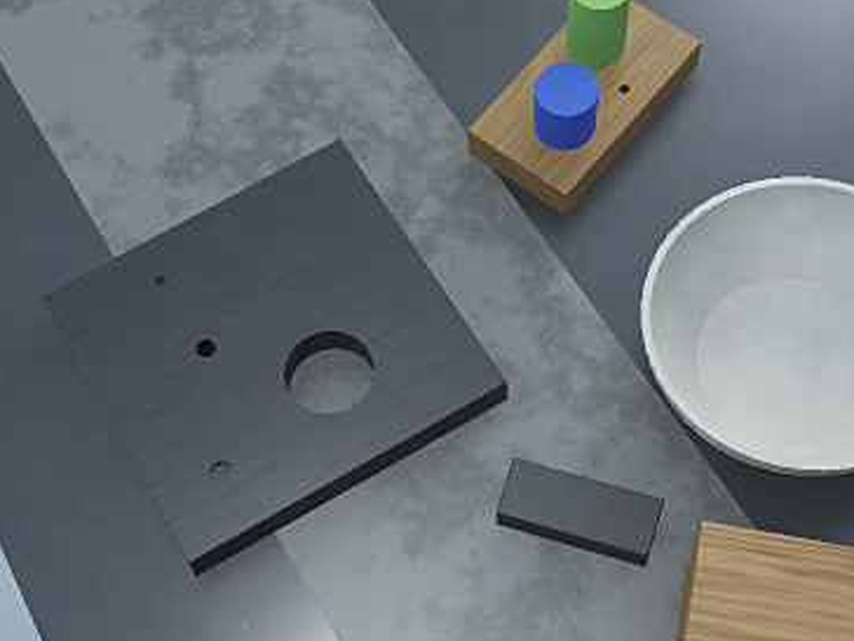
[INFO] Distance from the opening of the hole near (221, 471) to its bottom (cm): 0.4
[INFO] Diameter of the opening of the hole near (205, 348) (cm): 1.0
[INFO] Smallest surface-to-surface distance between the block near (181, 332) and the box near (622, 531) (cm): 3.4
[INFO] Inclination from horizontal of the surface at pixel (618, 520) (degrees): 0
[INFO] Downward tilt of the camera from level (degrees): 63
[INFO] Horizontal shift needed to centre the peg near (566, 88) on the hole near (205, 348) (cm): 22.6
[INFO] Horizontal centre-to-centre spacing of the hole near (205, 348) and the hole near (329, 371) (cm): 6.5
